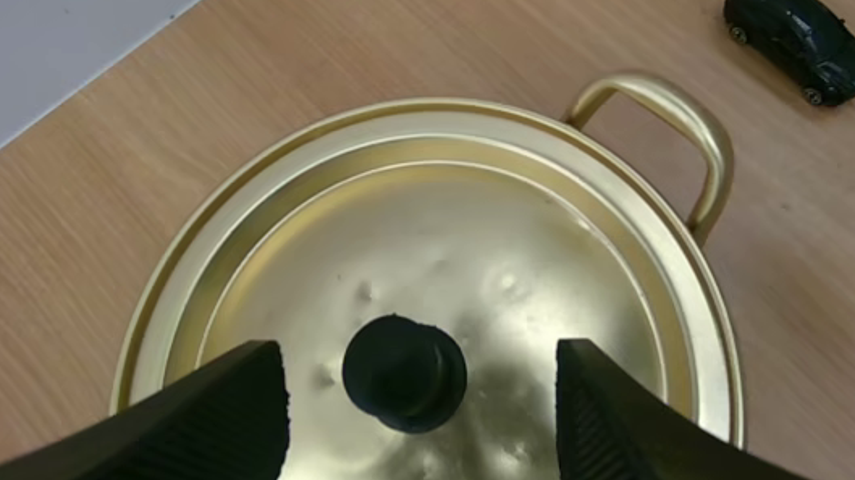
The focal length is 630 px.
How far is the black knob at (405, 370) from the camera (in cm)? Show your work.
Real span ≈ 2.7 cm
Opposite edges: (387, 425), (421, 324)
Apparent span = √((421 − 387)² + (425 − 324)²) = 107 px
Distance = focal length × real span ÷ apparent span = 630 × 2.7 ÷ 107 = 15.9 cm
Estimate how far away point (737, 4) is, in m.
0.269
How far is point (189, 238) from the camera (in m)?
0.190
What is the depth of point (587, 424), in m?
0.095
